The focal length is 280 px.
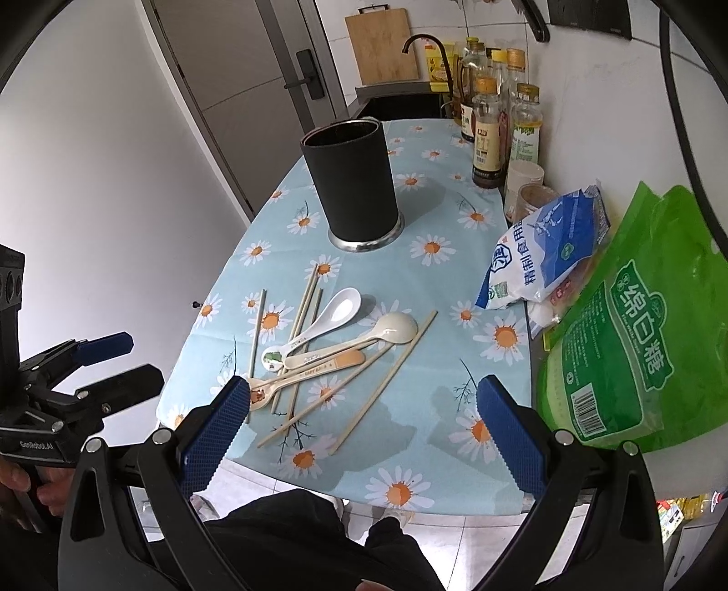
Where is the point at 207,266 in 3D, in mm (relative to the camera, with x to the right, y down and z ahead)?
(-1007, -230, 1633)

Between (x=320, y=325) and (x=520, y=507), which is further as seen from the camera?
(x=320, y=325)

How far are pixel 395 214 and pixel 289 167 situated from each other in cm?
137.0

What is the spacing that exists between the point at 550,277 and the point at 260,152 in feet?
5.478

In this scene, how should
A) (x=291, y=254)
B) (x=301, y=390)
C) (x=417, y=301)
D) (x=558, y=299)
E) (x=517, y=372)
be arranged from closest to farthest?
1. (x=558, y=299)
2. (x=517, y=372)
3. (x=301, y=390)
4. (x=417, y=301)
5. (x=291, y=254)

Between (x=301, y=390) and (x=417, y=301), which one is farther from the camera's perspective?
(x=417, y=301)

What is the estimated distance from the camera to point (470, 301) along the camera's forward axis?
31.5 cm

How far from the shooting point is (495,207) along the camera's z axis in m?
0.399

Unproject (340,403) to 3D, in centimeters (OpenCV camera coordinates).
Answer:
(-2.2, 10.6, 27.8)

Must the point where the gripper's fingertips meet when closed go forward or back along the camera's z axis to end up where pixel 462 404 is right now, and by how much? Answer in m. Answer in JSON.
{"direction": "forward", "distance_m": 0.120}

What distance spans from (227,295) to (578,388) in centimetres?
46.7

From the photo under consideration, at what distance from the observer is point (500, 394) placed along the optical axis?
0.090m

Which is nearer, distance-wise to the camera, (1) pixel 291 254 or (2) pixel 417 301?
(2) pixel 417 301

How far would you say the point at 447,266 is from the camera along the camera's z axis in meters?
0.352

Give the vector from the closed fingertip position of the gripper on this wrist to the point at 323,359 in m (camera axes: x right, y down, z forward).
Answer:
(-0.042, 0.027, 0.173)

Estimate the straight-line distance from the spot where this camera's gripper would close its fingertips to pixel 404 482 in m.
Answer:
0.162

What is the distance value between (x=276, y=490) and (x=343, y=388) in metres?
1.034

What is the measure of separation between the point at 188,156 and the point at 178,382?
1.600 meters

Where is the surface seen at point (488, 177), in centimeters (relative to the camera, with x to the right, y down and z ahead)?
(22.3, -21.5, 41.6)

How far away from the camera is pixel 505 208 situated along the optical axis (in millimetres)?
368

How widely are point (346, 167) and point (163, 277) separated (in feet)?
4.859

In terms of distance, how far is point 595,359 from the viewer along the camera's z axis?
14.8 cm

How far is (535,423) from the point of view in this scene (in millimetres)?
72

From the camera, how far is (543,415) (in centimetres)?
20.8

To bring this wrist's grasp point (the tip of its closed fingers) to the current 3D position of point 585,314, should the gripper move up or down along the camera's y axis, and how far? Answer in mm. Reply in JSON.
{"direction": "up", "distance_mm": 26}

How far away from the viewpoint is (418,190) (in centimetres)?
46.5

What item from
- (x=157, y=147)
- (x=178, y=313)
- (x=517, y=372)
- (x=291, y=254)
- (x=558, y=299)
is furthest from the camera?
(x=178, y=313)
